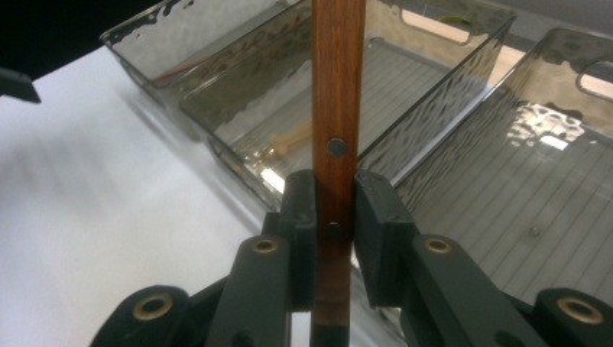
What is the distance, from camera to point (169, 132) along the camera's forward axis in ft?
1.16

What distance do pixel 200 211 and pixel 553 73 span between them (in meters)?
0.34

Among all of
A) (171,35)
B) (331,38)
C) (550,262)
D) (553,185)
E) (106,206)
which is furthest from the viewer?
(171,35)

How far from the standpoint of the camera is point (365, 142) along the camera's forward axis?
1.006 feet

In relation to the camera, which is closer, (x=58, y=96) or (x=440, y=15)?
(x=440, y=15)

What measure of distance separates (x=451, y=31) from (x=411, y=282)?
33.0 cm

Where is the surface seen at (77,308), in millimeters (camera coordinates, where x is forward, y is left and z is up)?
(251, 184, -109)

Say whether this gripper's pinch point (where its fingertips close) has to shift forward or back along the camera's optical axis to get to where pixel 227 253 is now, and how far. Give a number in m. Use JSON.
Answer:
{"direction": "forward", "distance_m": 0.149}

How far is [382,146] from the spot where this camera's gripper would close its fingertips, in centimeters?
11.8

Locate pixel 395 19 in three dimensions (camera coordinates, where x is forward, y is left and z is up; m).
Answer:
(0.363, -0.104, 0.179)

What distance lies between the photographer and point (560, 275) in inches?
8.58

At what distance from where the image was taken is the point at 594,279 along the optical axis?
21.3cm

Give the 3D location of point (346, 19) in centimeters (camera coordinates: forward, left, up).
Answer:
(7.8, -1.0, 3.8)

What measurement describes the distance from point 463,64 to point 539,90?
11.1 cm

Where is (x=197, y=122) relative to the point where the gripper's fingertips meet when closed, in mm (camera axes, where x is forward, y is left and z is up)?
(133, 94, 47)

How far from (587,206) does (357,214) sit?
0.845 feet

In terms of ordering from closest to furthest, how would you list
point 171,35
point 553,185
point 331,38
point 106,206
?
point 331,38 < point 553,185 < point 106,206 < point 171,35

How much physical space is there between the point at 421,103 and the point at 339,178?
0.540ft

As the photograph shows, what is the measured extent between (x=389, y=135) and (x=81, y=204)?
0.995 feet

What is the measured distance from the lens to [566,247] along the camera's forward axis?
0.23m

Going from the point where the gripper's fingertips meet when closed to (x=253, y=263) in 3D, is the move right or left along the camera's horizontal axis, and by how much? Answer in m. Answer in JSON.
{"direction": "left", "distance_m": 0.019}

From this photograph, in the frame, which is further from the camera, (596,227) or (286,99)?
(286,99)

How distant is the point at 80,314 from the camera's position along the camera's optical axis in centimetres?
24.9

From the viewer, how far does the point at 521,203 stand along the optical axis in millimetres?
251

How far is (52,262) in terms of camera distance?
27.9 centimetres

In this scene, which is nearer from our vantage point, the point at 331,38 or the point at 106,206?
the point at 331,38

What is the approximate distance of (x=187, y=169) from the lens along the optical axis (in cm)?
32.0
